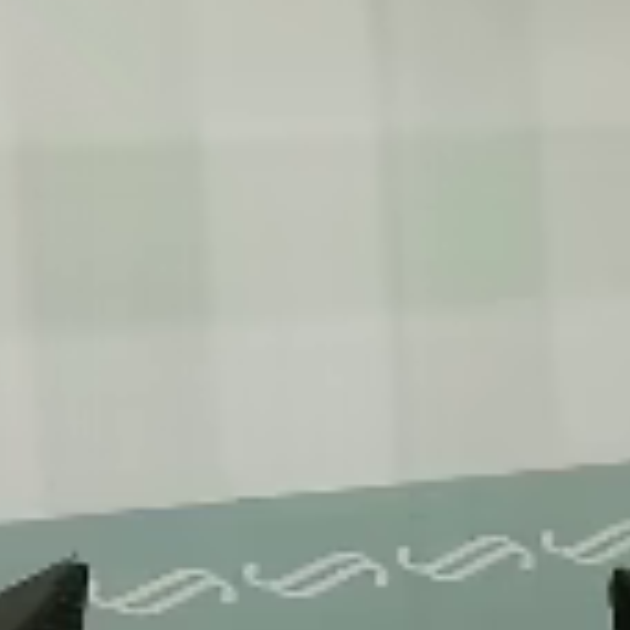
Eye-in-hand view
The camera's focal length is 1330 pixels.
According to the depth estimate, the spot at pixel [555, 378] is 30.1 cm from the camera.
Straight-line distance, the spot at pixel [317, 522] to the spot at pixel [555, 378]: 6.4 cm.
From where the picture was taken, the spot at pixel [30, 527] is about 27.7 cm away.
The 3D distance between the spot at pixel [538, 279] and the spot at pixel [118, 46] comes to 10.5 cm.
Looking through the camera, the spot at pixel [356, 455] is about 29.1 cm away.
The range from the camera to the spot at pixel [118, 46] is 28.3 cm.
